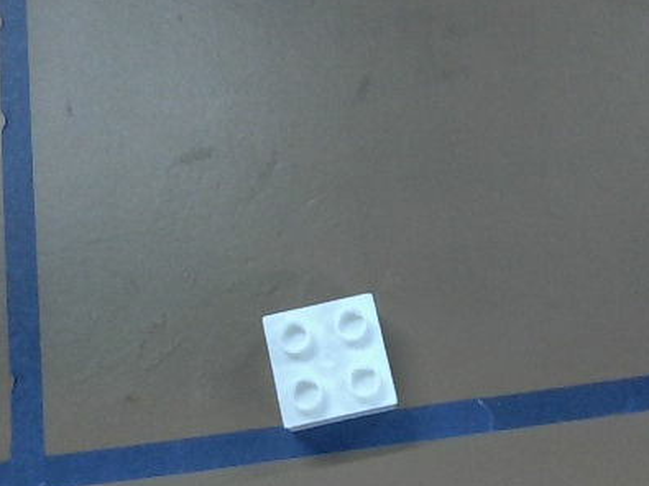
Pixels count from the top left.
> Distance from the point at column 562, row 299 to the point at column 69, row 339? I need it in mm.
Just about 149 mm.
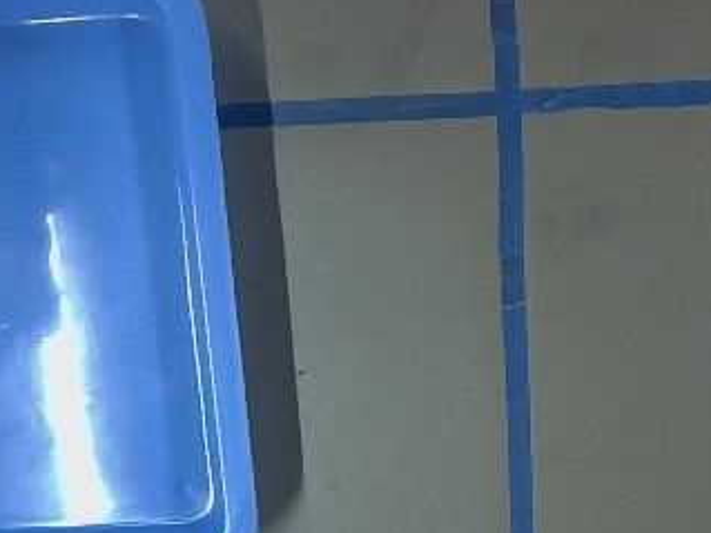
> Distance from the point at column 190, row 420 to the point at column 386, row 529? I need it in mm.
Just about 98 mm.
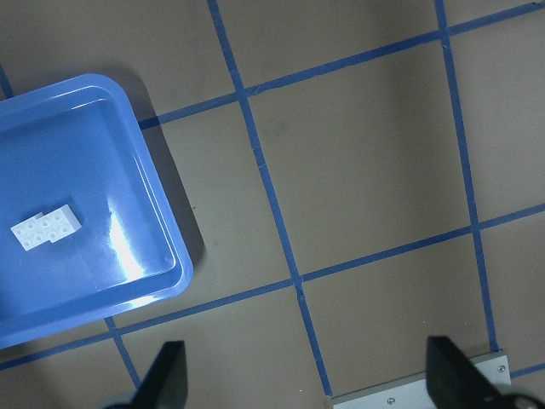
> Distance from the point at column 510, row 239 to the point at column 371, row 71? I need it in mm.
Just about 283 mm.
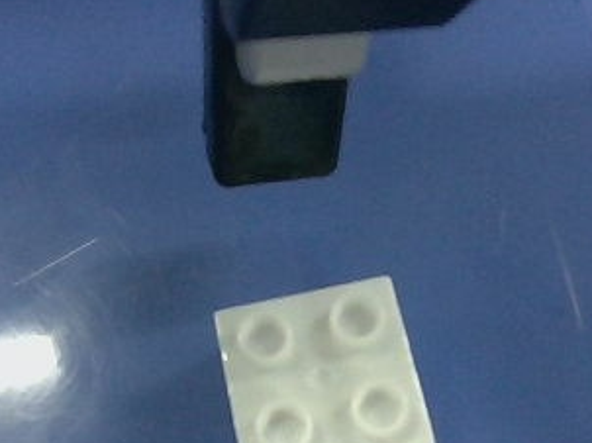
> Distance from the point at column 459, row 106 to the point at column 585, row 432? I need it in mm.
Just about 73 mm.
